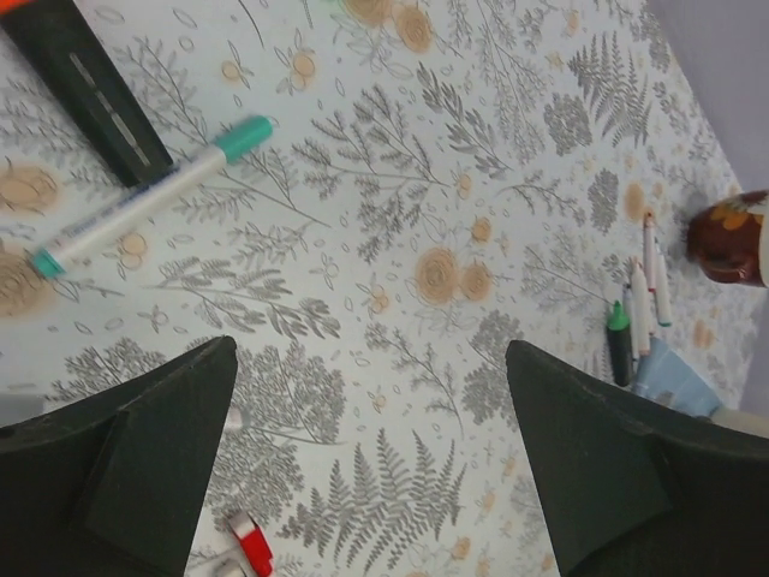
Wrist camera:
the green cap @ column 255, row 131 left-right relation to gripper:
left
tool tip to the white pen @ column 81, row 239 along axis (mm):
58
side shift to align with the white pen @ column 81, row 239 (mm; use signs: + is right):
-121
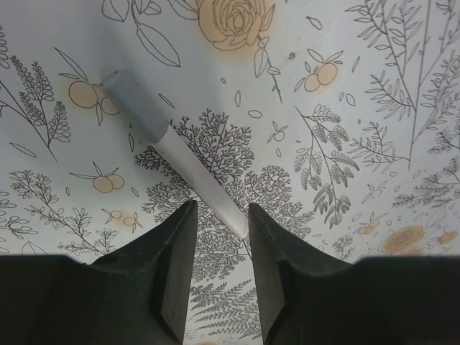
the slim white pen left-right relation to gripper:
left
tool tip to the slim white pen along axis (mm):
15
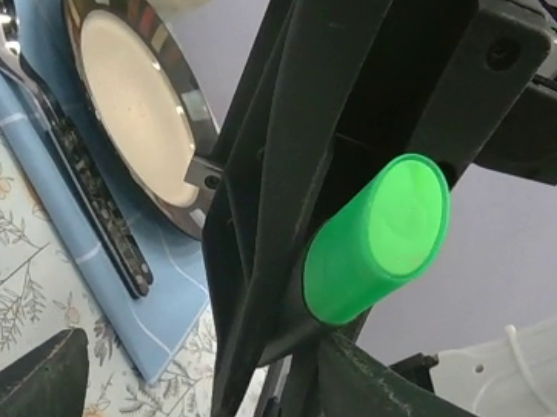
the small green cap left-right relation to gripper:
right
